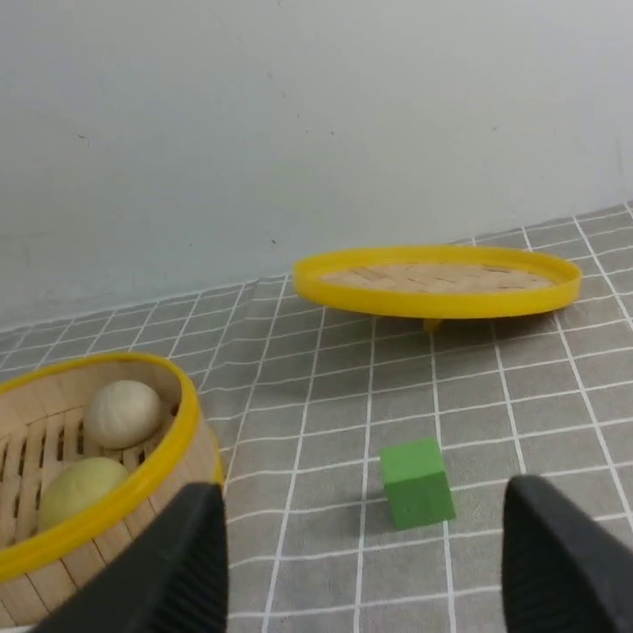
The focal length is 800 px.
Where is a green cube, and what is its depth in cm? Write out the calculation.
Pixel: (416, 484)
Opposite edges: (407, 443), (425, 525)
Size in the image = √((425 − 407)² + (525 − 443)²) = 84 px
Physical size ≈ 4.6 cm
Depth = focal length × physical size / size in the image = 800 × 4.6 / 84 = 43.8 cm
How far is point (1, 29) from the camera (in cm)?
73.2
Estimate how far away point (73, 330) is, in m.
0.835
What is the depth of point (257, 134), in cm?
75.4
